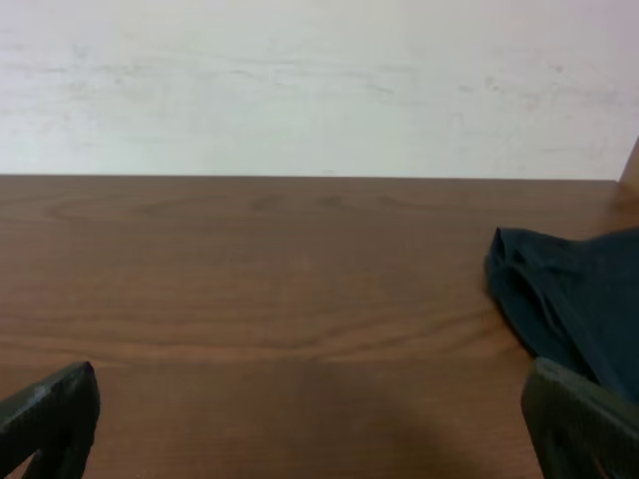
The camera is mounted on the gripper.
What is the distance between the camera and the spot at pixel (135, 95)? I need it in inches. 21.3 inches
Give the depth of the folded garment near (638, 310) relative to the camera. I need it in inches. 14.3 inches
please estimate depth for the spot at pixel (103, 214)
I need it in inches. 19.6 inches
